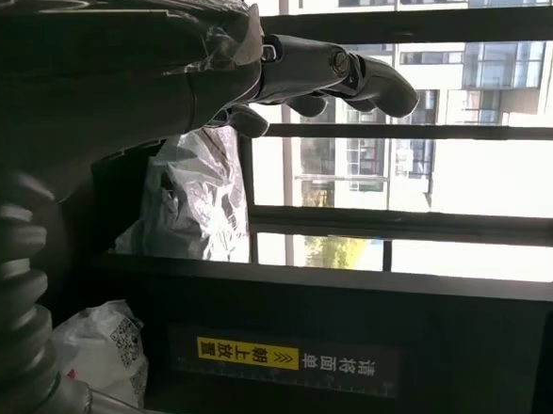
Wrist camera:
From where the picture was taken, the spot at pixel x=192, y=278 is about 33.1 centimetres away.
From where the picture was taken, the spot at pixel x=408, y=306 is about 28.5 centimetres away.
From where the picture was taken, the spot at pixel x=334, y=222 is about 234.7 centimetres away.
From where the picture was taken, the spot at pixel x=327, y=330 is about 30.8 centimetres away.
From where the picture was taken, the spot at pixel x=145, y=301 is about 34.9 centimetres away.
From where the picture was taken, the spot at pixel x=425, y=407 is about 30.0 centimetres away.
